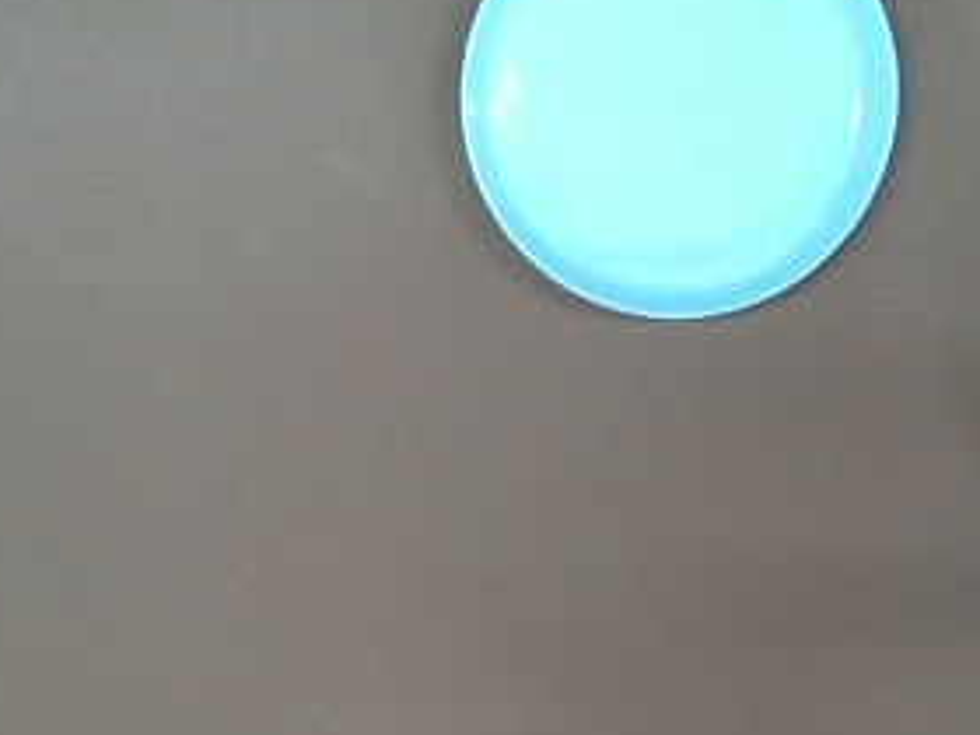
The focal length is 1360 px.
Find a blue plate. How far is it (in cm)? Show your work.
Pixel: (684, 50)
Edge pixels: (463, 94), (897, 94)
Span in pixels = 897 - 463 = 434 px
Physical span ≈ 18.6 cm
Depth = focal length × physical span / span in pixels = 1360 × 18.6 / 434 = 58.3 cm
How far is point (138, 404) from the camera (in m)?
0.625
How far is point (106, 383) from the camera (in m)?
0.623
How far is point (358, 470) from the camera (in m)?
0.630
